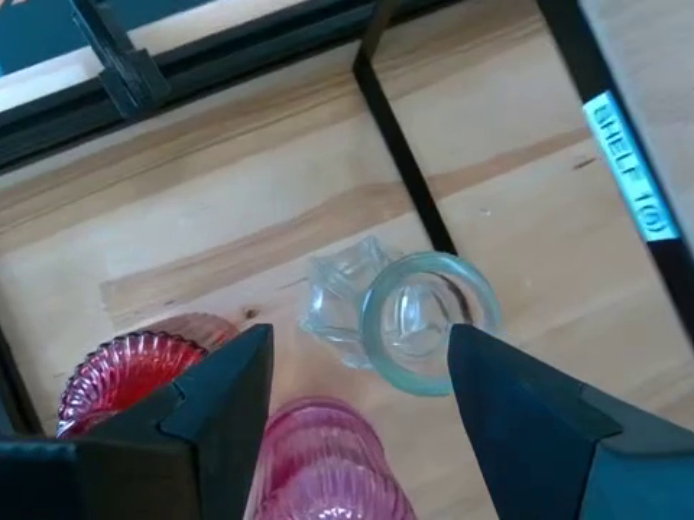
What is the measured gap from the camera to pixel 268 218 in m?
0.240

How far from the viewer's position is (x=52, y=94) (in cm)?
21.1

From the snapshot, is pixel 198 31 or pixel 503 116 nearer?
pixel 198 31

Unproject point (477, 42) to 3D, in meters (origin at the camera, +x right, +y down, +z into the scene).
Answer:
(0.071, -0.119, 0.259)

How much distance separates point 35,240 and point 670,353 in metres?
0.342

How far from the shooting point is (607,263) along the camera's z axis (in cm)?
26.3

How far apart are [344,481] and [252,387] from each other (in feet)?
0.281

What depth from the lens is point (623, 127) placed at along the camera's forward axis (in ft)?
0.352

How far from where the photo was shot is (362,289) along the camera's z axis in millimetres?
243

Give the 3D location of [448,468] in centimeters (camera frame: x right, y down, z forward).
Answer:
(5.3, 11.0, 24.7)

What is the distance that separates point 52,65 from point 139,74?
6.2 centimetres

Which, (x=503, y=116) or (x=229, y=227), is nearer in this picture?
(x=229, y=227)

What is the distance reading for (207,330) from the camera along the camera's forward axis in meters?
0.186

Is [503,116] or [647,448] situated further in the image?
[503,116]

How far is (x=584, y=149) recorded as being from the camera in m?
0.264

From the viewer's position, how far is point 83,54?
228mm

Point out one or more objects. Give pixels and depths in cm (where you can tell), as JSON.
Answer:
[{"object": "pink vase", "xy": [323, 462], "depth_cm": 16.0}, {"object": "blue label", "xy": [625, 165], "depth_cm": 11.1}, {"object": "red vase", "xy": [127, 379], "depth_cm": 13.7}, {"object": "clear vase", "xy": [417, 321]}]

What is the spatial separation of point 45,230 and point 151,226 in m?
0.052
